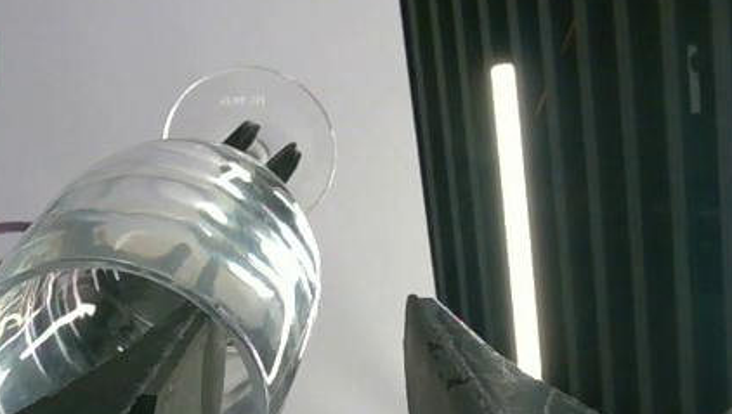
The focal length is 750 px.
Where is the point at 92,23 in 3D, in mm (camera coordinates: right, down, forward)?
(-304, -205, 818)

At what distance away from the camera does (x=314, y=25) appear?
0.95 m

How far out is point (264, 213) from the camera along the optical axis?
15.9cm

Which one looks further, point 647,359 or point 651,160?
point 647,359

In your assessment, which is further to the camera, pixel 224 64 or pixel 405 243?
pixel 405 243

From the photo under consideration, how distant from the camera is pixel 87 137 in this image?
32.42 inches

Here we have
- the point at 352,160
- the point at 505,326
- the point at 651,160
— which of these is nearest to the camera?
the point at 352,160

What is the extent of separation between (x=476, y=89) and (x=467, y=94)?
5.2 centimetres

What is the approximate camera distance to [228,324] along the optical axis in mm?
137

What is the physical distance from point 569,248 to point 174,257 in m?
2.45

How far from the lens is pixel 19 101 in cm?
78.4

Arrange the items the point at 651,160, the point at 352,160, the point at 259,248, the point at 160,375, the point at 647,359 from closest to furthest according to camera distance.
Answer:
the point at 160,375 < the point at 259,248 < the point at 352,160 < the point at 651,160 < the point at 647,359

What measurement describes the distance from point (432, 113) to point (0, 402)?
2.79m

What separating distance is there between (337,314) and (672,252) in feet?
4.63

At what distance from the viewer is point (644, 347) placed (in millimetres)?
2291

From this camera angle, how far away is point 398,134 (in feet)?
3.36

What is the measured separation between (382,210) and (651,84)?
127.8cm

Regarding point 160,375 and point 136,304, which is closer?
point 160,375

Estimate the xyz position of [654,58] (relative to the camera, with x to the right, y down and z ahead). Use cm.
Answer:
(74.6, -38.7, 198.6)

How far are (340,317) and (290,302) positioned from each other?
862 mm

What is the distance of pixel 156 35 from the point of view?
85.4 centimetres

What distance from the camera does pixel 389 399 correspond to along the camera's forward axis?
105.8 cm

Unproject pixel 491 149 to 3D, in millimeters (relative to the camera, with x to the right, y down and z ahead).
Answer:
(431, -198, 2627)
